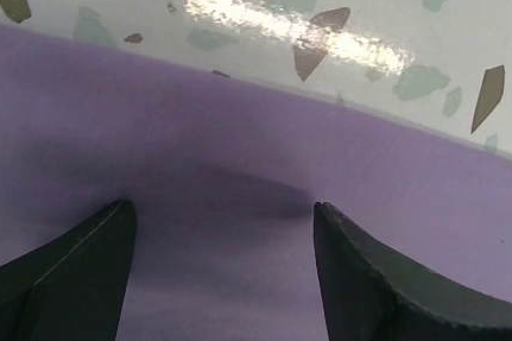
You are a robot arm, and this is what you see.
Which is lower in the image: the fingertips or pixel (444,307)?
pixel (444,307)
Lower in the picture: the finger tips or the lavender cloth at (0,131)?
the finger tips
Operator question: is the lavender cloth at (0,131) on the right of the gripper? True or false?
false
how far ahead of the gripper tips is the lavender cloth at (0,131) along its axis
11 mm
